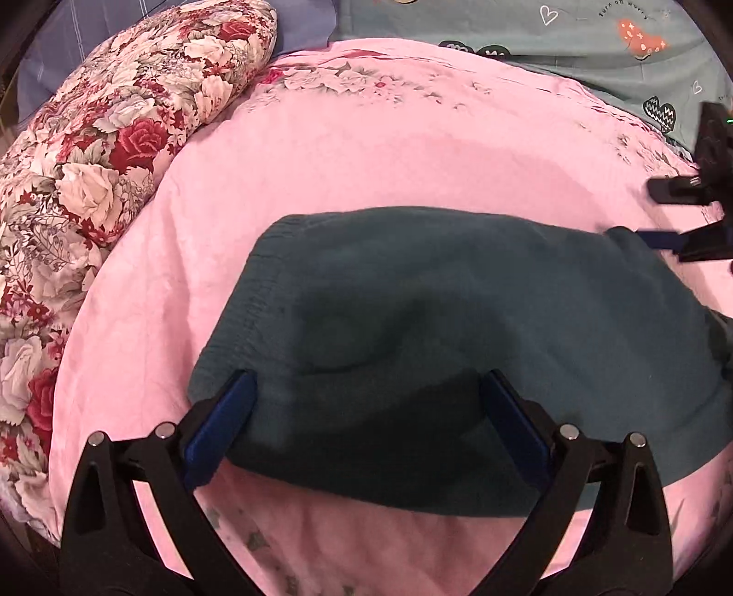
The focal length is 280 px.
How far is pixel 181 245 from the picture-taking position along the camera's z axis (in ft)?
0.563

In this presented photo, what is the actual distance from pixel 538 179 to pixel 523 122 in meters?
0.133

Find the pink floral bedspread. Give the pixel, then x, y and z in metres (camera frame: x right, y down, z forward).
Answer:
(412,160), at (0.038, -0.111, 0.209)

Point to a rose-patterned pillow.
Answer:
[113,137]

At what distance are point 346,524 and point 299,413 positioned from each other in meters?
0.050

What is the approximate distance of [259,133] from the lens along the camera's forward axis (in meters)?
0.249

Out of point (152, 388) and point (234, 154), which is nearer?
point (152, 388)

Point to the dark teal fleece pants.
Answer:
(458, 322)

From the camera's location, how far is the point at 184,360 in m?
0.123

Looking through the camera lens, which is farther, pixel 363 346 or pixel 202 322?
pixel 202 322

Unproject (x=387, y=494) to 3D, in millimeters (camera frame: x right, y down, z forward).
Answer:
(8, 75, 89)

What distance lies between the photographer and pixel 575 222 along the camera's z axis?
174mm

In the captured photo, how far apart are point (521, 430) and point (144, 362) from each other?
7.20 inches

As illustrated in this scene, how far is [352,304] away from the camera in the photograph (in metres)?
0.120

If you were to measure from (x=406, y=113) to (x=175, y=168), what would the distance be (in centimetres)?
25.1

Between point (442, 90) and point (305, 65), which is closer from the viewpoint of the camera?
point (442, 90)

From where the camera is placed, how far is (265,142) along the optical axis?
237 mm

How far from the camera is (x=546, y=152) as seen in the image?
226mm

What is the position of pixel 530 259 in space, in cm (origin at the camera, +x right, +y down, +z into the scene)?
(8.9, -2.0, 13.5)

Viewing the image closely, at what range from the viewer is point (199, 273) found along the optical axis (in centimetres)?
15.8
